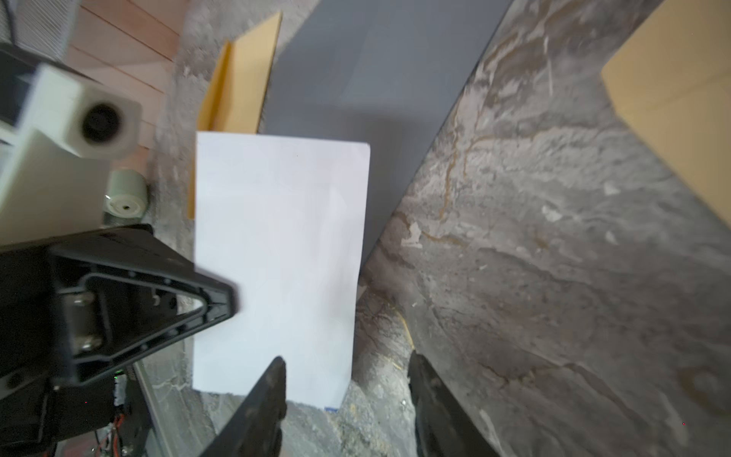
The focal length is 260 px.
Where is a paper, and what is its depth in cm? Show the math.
Pixel: (277, 256)
Opposite edges: (195, 264), (357, 277)
Apparent span = √((357 − 195)² + (277 − 264)²) = 163 px
Real span ≈ 7.5 cm
Depth = focal length × real span ÷ apparent span = 260 × 7.5 ÷ 163 = 12.0 cm
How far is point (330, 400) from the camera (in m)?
0.123
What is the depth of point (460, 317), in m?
0.121
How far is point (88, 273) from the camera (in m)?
0.106
